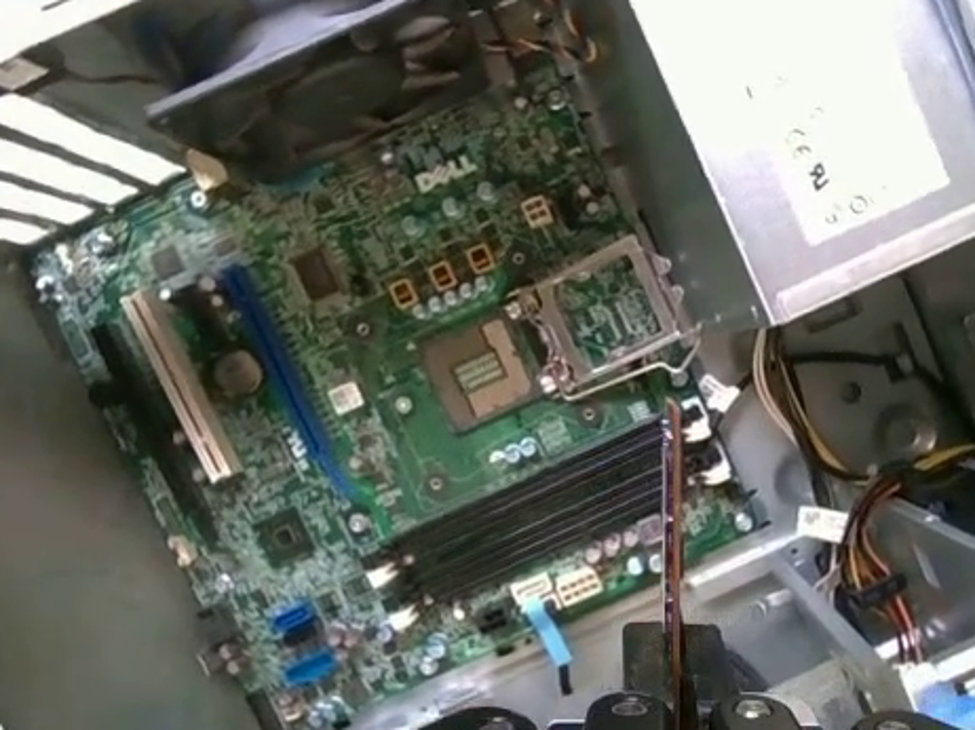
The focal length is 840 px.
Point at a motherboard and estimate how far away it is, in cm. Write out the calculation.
Location: (385, 376)
Endpoints: (151, 502), (665, 276)
Apparent size = sqrt((665 - 151)^2 + (502 - 276)^2) = 561 px
Physical size ≈ 24.7 cm
Distance from the camera = focal length * physical size / apparent size = 840 * 24.7 / 561 = 37.0 cm
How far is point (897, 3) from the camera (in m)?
0.224
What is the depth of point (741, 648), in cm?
39.9
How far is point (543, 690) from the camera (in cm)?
39.7
